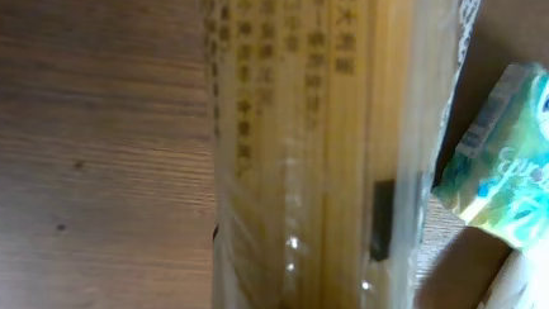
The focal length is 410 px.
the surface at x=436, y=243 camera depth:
21.0 cm
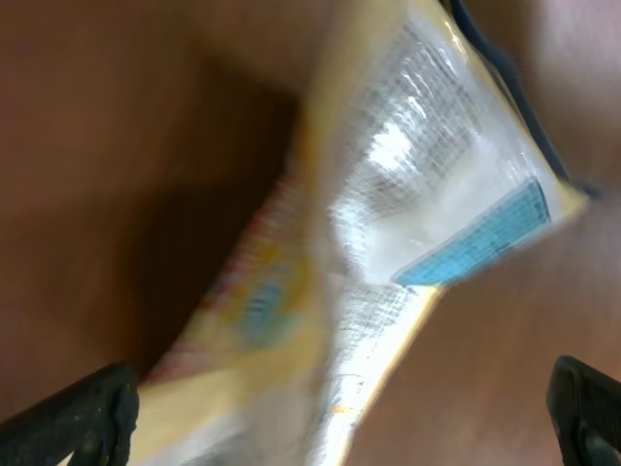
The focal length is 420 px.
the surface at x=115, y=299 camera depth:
16.7 cm
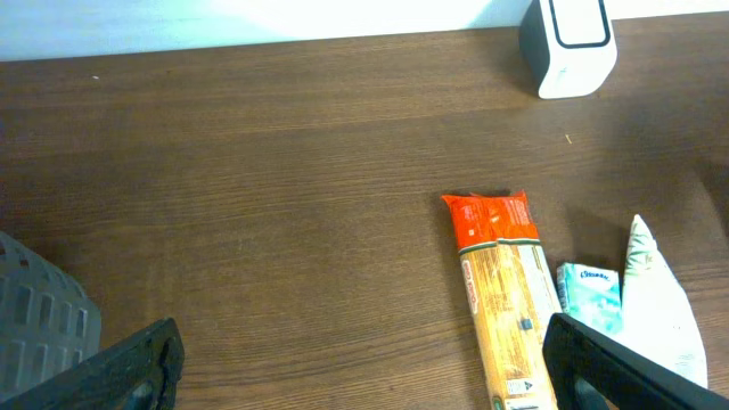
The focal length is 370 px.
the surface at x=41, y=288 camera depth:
24.7 cm
